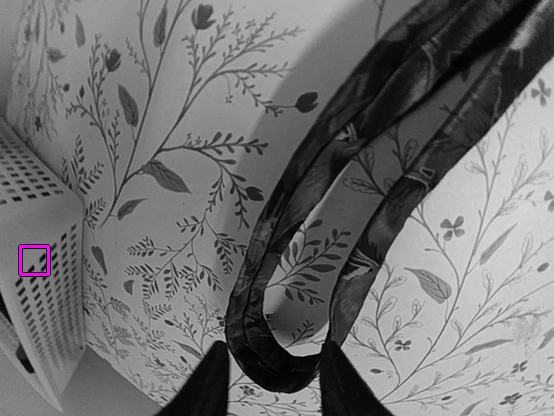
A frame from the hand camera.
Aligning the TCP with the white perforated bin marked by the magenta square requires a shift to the left.
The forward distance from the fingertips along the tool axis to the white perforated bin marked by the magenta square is 59 mm.
